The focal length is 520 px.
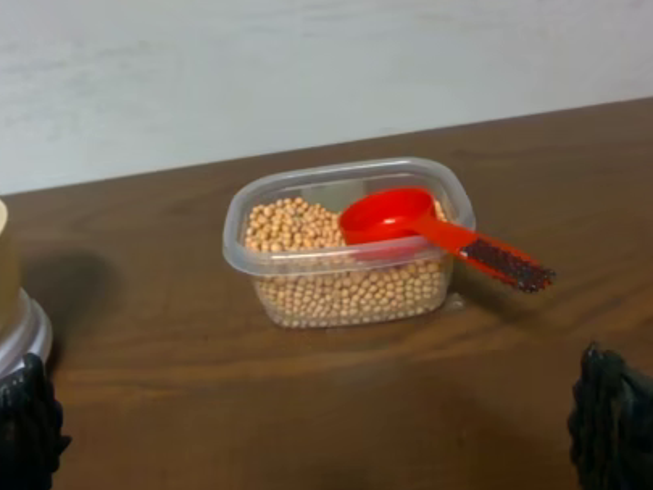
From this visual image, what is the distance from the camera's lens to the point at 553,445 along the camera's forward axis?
0.264m

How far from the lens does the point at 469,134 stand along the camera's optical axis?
60.0 cm

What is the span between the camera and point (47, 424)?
9.2 cm

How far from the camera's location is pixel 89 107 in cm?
56.2

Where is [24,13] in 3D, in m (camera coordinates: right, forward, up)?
(-0.304, 0.503, 0.233)

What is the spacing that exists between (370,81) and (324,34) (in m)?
0.073

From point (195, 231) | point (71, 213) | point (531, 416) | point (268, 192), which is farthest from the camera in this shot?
point (71, 213)

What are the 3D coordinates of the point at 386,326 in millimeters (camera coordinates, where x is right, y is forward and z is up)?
(39, 350, -54)

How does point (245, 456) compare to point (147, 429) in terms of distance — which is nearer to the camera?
point (245, 456)

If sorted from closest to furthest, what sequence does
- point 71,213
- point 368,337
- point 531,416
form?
point 531,416 < point 368,337 < point 71,213

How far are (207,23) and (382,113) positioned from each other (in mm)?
219

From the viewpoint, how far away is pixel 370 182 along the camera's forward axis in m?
0.392

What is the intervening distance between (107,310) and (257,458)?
0.196 m

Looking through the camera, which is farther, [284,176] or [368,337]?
[284,176]

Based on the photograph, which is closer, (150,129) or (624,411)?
(624,411)

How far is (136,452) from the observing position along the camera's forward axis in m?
0.293

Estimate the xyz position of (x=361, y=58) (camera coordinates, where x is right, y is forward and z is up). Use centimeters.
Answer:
(3.9, 57.1, 20.5)

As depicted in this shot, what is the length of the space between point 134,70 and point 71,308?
27.3 centimetres

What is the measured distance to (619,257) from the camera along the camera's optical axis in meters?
0.377

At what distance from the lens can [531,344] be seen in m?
0.321

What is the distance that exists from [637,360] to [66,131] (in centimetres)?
57.5

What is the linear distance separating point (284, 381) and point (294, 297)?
51 millimetres

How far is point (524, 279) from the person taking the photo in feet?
0.818
